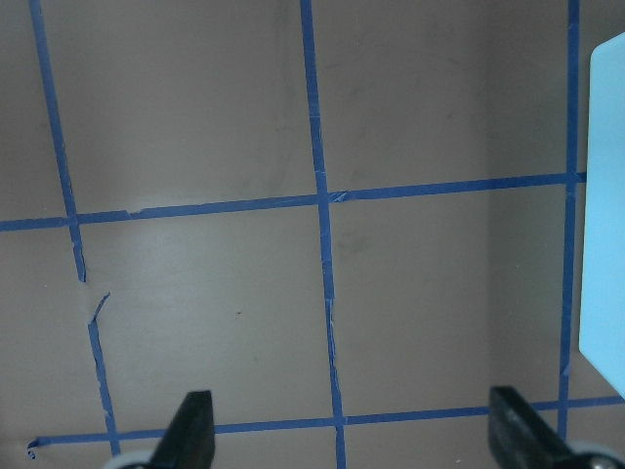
<question>Which has the larger depth value, the spot at (578, 411) or the spot at (53, 85)? Tell me briefly.</question>
<answer>Probably the spot at (578, 411).</answer>
<question>The spot at (116, 368) is further than the spot at (404, 52) by how much? Tell me briefly.</question>
<answer>It's 71 mm deeper.</answer>
<question>camera to the spot at (472, 266) distance pls
Tell me briefly.</question>
<answer>448 mm.</answer>
<question>how far is the spot at (472, 266) from the spot at (187, 217) in real life
Tell me briefly.</question>
<answer>283 mm</answer>
<question>For this image, is the spot at (187, 217) less than 600 mm away from the camera?</question>
<answer>yes</answer>
<question>Camera distance of the spot at (153, 28)? Tell me briefly.</question>
<answer>Roughly 402 mm.</answer>
